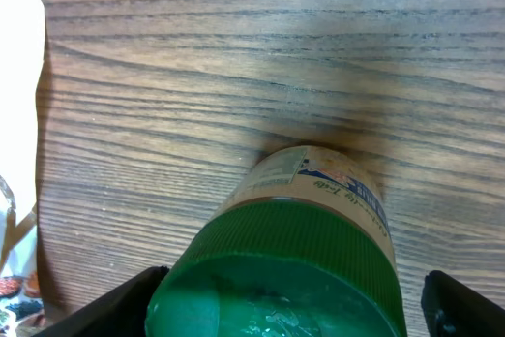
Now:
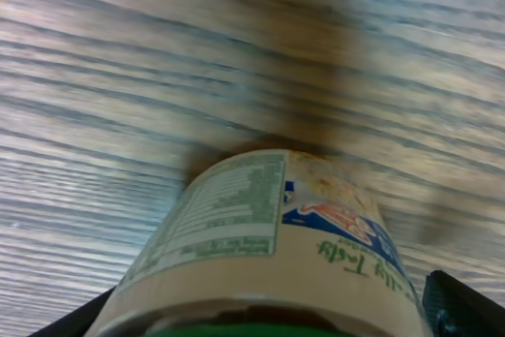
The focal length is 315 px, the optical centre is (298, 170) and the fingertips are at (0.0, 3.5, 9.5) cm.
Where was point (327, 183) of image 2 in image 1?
[331, 161]
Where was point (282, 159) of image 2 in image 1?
[305, 150]
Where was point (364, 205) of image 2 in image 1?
[353, 173]
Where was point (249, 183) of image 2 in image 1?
[283, 161]
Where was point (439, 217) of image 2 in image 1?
[424, 190]
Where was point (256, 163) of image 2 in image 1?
[290, 152]
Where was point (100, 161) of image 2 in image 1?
[198, 165]
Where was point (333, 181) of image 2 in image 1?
[336, 160]
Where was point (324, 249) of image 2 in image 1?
[317, 183]
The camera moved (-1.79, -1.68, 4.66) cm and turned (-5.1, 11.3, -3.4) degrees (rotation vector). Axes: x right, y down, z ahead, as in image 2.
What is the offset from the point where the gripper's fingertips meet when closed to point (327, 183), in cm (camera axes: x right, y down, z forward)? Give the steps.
In image 1: (331, 161)
Lens distortion: small
Without the rotation = (331, 161) rotated by (5.1, -11.3, 3.4) degrees = (270, 133)
Disparity in x = 270 - 327 = -57 px
Pixels from centre = 270 - 298 = -28 px
Depth = (focal length × move right - pixels from centre × move ahead) / disparity = (315 × (-1.79) - (-28) × 4.66) / (-57) = (-563.85 - (-130.48)) / (-57) = -433.37 / (-57) = 7.6 cm
Right of the camera = (x - centre x) × depth / focal length = (327 - 298) × 7.6 / 315 = 0.7 cm
Down from the camera = (y - centre y) × depth / focal length = (183 - 170) × 7.6 / 315 = 0.3 cm
From the fingertips = (right, down, depth) - fingertips = (0.7, 0.3, 7.6) - (0.0, 3.5, 9.5) = (0.7, -3.2, -1.9) cm
Between the fingers? no
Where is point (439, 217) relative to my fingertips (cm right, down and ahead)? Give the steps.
In image 1: (424, 190)
Lens distortion: small
Without the rotation = (424, 190) rotated by (5.1, -11.3, 3.4) degrees = (356, 167)
Disparity in x = 356 - 439 = -83 px
Pixels from centre = 356 - 298 = 58 px
Depth = (focal length × move right - pixels from centre × move ahead) / disparity = (315 × (-1.79) - 58 × 4.66) / (-83) = (-563.85 - 270.28) / (-83) = -834.13 / (-83) = 10.0 cm
Right of the camera = (x - centre x) × depth / focal length = (439 - 298) × 10.0 / 315 = 4.5 cm
Down from the camera = (y - centre y) × depth / focal length = (217 - 170) × 10.0 / 315 = 1.5 cm
From the fingertips = (right, down, depth) - fingertips = (4.5, 1.5, 10.0) - (0.0, 3.5, 9.5) = (4.5, -2.0, 0.5) cm
Between the fingers? maybe
